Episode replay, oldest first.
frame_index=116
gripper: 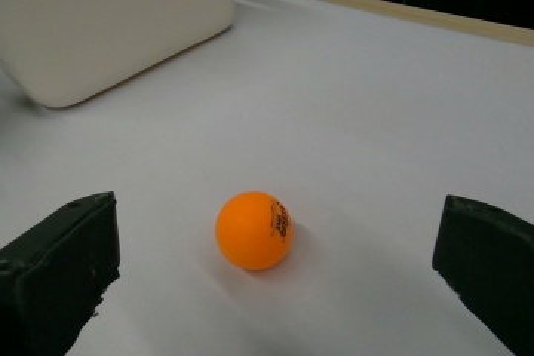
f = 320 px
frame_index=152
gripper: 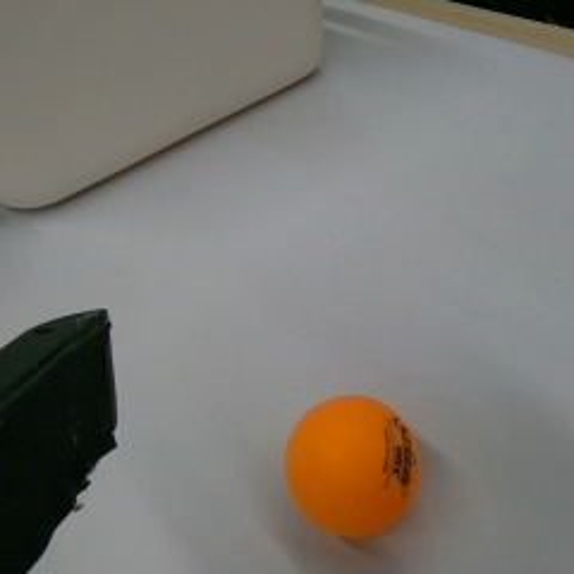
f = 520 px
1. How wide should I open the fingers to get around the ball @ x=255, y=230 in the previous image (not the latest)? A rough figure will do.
The ball @ x=255, y=230 in the previous image (not the latest): about 4 cm.
